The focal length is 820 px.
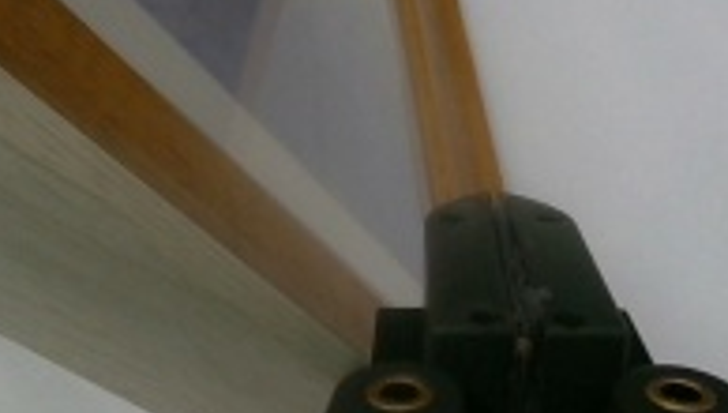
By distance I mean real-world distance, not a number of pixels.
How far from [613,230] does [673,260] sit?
0.055ft

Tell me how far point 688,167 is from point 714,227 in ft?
0.069

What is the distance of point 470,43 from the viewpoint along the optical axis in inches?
10.14

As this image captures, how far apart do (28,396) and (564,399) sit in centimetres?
15.3

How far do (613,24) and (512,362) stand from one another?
0.200m

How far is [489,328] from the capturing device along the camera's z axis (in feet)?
0.266

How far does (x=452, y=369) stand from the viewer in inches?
3.19

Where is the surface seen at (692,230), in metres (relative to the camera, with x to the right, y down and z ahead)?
(0.083, 0.006, 0.201)

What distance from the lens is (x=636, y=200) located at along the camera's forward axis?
0.209m

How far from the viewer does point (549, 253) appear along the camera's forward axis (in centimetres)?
9.5

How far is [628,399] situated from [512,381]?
0.013 meters

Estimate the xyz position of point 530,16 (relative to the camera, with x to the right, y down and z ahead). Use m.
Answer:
(0.054, -0.061, 0.263)

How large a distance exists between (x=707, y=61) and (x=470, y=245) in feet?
0.566

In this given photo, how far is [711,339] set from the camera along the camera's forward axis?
18.0cm

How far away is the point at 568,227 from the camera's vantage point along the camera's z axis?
0.105 metres

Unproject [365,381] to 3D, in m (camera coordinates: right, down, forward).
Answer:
(0.000, 0.016, 0.076)

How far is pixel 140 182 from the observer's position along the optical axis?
78mm

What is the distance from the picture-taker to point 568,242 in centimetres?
9.8
